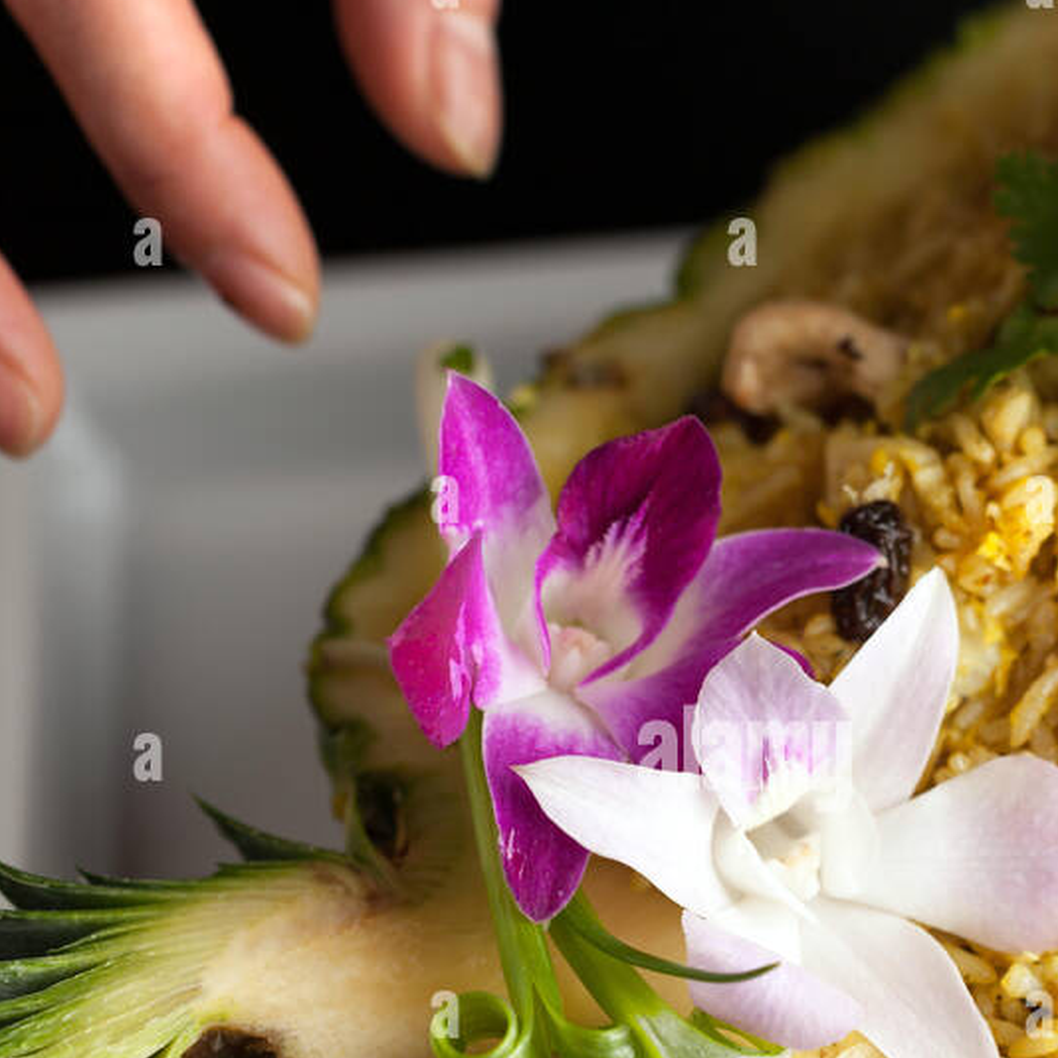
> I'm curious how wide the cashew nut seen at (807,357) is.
around 1.2 cm
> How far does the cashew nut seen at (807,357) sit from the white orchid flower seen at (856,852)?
around 7.3 cm
